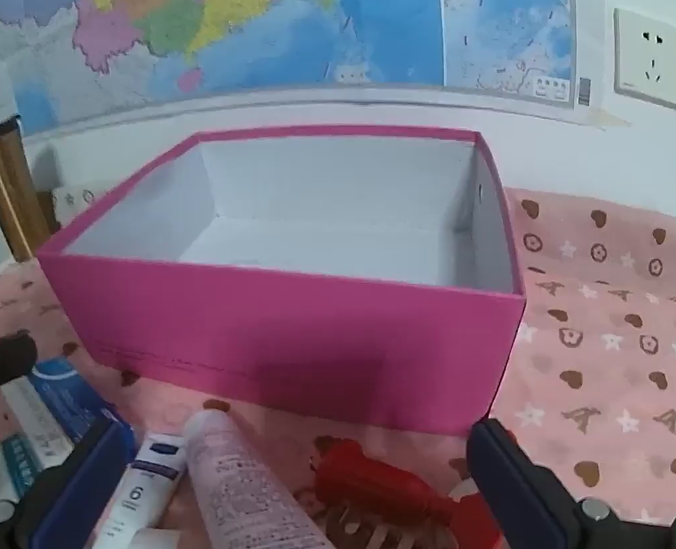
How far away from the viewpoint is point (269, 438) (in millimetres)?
226

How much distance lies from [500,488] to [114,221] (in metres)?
0.323

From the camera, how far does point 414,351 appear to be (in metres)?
0.187

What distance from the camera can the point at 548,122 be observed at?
0.348 meters

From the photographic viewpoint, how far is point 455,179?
374mm

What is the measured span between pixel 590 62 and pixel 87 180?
66.1cm

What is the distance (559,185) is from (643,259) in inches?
4.92

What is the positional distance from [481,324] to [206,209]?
0.357 m

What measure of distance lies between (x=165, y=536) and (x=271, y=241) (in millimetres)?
306

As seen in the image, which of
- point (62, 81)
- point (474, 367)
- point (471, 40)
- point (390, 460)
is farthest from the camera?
point (62, 81)

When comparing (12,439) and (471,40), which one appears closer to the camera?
(12,439)

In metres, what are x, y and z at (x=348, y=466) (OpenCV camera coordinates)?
(0.007, 0.089, 0.176)

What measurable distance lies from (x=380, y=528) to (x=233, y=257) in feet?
0.989

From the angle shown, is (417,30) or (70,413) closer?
(70,413)

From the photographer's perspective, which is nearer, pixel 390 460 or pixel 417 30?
pixel 390 460

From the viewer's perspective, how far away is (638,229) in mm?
343

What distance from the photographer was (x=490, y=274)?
0.253 m

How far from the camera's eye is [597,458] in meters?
0.192

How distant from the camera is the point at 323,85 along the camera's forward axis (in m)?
0.387

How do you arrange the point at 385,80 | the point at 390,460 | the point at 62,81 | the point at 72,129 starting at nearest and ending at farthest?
1. the point at 390,460
2. the point at 385,80
3. the point at 62,81
4. the point at 72,129

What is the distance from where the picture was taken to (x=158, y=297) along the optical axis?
209 millimetres

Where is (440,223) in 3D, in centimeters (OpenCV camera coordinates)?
(10.4, -5.3, 40.6)

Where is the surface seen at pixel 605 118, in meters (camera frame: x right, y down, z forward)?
(0.271, -0.160, 0.325)
